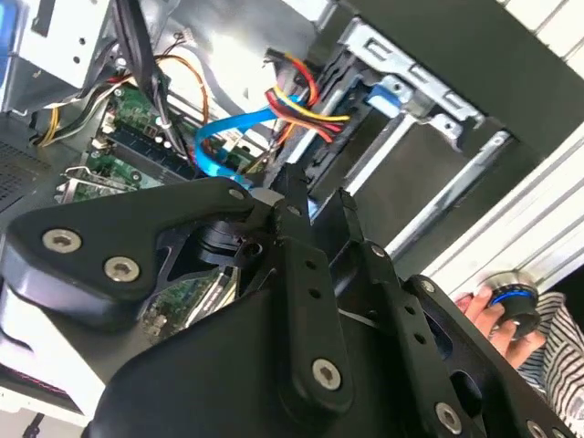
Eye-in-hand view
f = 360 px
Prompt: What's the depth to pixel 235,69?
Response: Seen from the camera, pixel 235,69 lies at a depth of 33.0 centimetres.

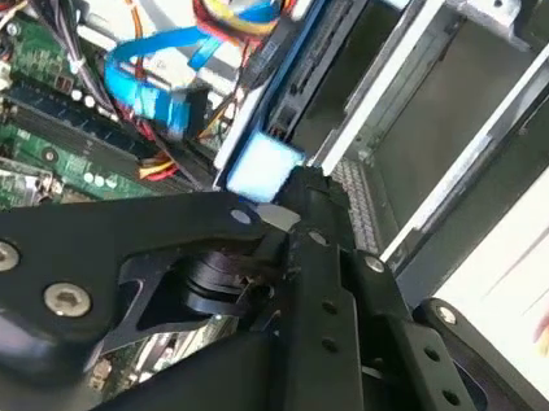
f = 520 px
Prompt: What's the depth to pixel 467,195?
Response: Seen from the camera, pixel 467,195 lies at a depth of 19.1 centimetres.

